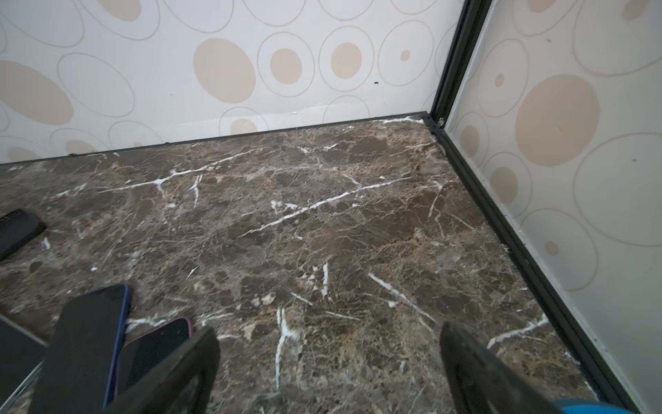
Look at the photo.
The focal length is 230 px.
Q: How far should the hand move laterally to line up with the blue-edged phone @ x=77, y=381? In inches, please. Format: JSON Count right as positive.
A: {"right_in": -9.8}
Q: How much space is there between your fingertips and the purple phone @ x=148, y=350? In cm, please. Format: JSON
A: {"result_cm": 25.4}
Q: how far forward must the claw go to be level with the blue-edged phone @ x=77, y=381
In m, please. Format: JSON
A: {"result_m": 0.071}
